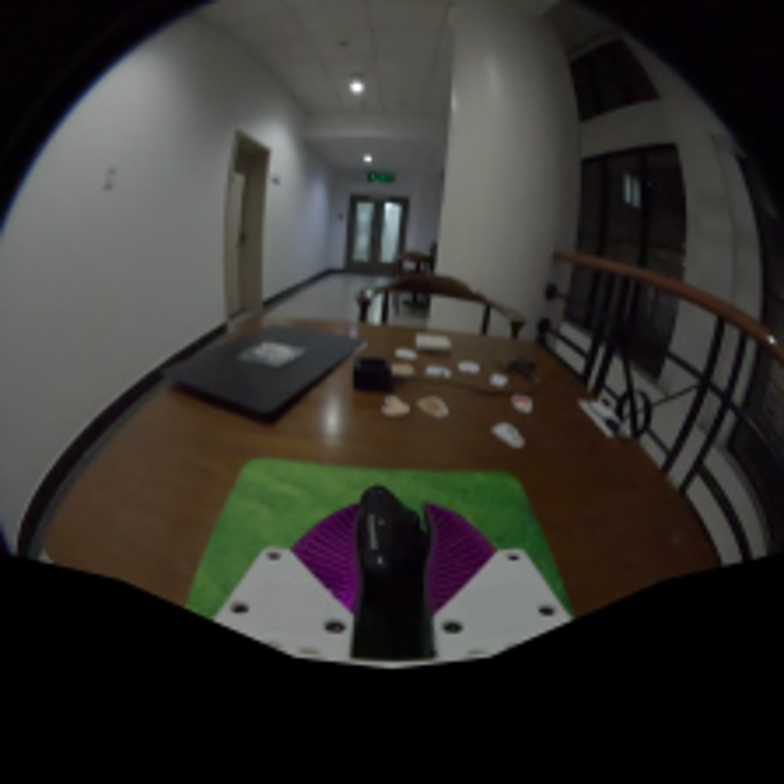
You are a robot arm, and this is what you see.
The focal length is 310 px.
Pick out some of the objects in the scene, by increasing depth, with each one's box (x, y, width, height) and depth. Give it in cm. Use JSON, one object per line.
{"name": "green mat", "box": [186, 458, 384, 162], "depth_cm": 22.2}
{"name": "white sticker", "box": [490, 424, 35, 24], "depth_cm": 34.8}
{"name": "white sticker", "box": [382, 396, 28, 20], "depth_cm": 37.6}
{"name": "white sticker", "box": [416, 396, 32, 20], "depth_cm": 38.6}
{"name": "black laptop", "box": [164, 326, 200, 94], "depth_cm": 39.6}
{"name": "small black box", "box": [354, 357, 38, 35], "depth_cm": 40.0}
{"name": "white sticker", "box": [511, 396, 21, 17], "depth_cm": 41.6}
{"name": "wooden chair", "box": [357, 273, 168, 67], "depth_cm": 125.0}

